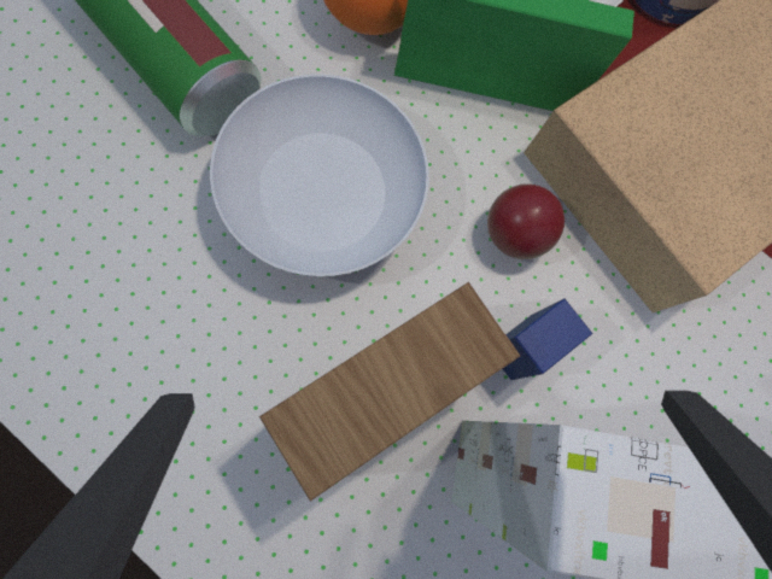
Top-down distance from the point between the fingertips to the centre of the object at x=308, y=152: 12.7 centimeters
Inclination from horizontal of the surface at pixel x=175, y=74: 34 deg
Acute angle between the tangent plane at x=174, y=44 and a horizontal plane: 12 deg
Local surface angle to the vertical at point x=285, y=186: 90 deg
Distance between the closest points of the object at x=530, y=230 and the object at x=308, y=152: 3.9 centimeters
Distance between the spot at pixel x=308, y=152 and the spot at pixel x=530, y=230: 13.6 centimeters
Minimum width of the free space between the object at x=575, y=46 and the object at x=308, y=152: 3.6 centimeters
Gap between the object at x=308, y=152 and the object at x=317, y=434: 3.7 centimeters
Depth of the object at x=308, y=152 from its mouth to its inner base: 2.7 centimeters
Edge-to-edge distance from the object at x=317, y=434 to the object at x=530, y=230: 4.8 centimeters
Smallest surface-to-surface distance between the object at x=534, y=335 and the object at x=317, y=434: 1.3 centimeters
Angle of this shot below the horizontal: 76 deg
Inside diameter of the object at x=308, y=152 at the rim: 11.3 centimeters
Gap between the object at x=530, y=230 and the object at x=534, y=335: 2.9 centimeters
